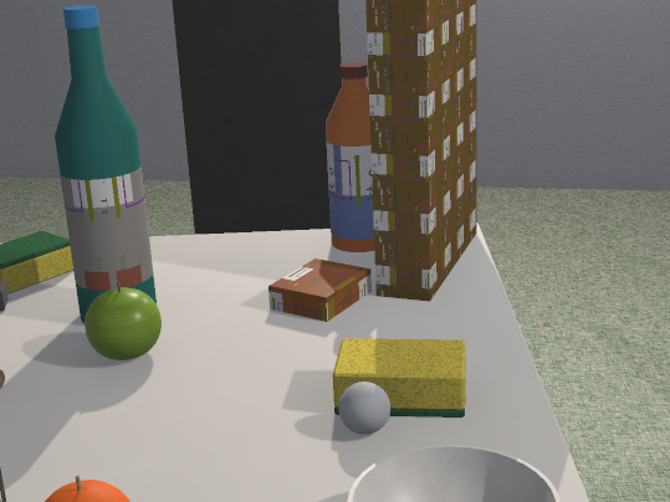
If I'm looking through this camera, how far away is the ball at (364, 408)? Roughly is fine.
Depth: 775 millimetres.
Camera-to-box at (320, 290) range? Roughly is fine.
Its depth is about 1003 millimetres.
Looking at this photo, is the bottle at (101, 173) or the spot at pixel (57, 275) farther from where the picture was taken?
It would be the spot at pixel (57, 275).
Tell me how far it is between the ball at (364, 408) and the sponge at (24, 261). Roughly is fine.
495 millimetres or so.
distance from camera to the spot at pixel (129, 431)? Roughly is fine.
I'd say 817 millimetres.
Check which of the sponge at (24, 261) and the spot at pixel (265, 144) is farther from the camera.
The spot at pixel (265, 144) is the farther one.
